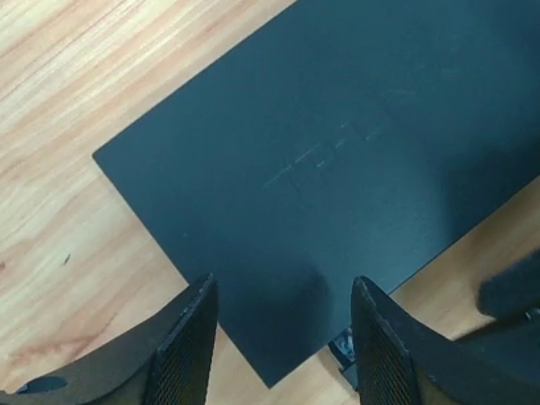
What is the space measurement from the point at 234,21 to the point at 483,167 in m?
0.110

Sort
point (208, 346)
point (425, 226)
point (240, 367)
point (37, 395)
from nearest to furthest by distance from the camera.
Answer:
point (37, 395) → point (208, 346) → point (425, 226) → point (240, 367)

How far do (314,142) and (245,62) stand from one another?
36mm

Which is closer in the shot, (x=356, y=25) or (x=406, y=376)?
(x=406, y=376)

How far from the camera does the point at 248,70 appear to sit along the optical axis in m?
0.178

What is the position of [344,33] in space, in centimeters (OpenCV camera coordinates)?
(2.6, -5.8, 17.9)

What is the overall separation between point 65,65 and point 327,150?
0.364 ft

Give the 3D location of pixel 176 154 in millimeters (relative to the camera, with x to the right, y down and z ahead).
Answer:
(-31, -16, 176)

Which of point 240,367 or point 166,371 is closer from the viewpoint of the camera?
point 166,371

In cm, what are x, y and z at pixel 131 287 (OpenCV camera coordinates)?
(-5.2, 3.3, 19.7)

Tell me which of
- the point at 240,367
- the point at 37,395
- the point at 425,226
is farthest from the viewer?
the point at 240,367

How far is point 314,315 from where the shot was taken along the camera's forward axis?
0.169 m

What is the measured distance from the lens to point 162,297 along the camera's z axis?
19.6 cm

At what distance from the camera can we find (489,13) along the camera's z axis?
17.8 centimetres

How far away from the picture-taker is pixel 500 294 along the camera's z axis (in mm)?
184

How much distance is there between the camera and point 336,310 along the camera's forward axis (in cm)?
17.0

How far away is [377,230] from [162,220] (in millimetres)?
72

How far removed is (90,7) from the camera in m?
0.209

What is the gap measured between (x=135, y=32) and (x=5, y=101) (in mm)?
58

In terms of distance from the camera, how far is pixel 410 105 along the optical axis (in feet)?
0.578

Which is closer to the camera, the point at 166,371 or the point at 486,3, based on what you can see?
the point at 166,371

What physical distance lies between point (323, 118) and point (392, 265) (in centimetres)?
5.5

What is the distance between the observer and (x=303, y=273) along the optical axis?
0.171 metres
